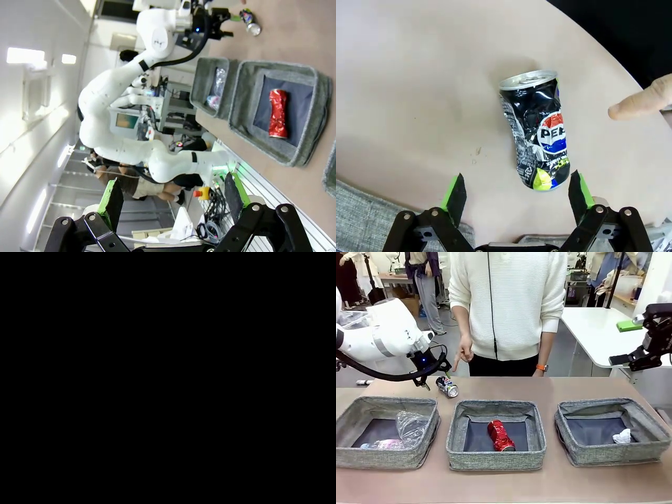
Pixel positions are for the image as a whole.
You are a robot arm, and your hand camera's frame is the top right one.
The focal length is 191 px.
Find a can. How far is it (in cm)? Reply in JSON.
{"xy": [538, 134], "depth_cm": 15.8}
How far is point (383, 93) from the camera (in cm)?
15.0
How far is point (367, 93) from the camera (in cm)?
14.5
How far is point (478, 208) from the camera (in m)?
0.225
